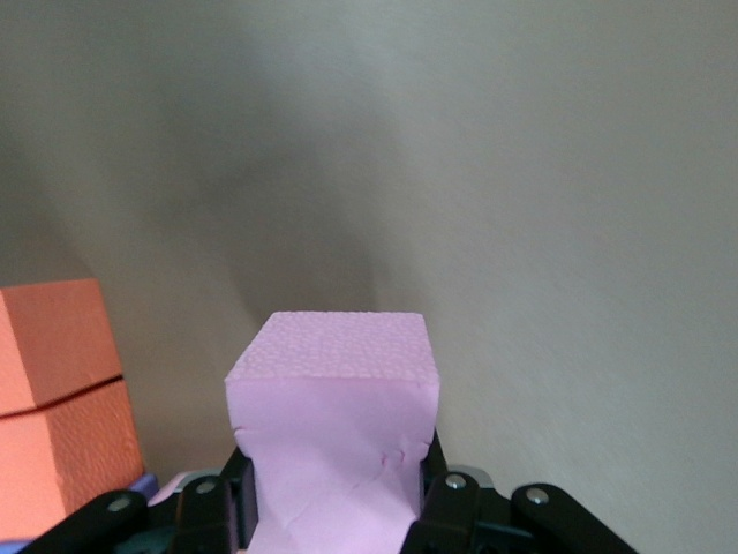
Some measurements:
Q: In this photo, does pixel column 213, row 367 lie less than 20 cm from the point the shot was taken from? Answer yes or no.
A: No
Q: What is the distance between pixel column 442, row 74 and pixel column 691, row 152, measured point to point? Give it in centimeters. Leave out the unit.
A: 14
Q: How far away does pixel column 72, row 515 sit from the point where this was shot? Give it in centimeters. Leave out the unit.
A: 10
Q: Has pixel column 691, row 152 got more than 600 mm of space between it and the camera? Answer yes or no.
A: No
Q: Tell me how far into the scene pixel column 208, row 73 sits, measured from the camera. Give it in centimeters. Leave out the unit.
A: 26
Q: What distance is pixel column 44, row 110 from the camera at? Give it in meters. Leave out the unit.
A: 0.27
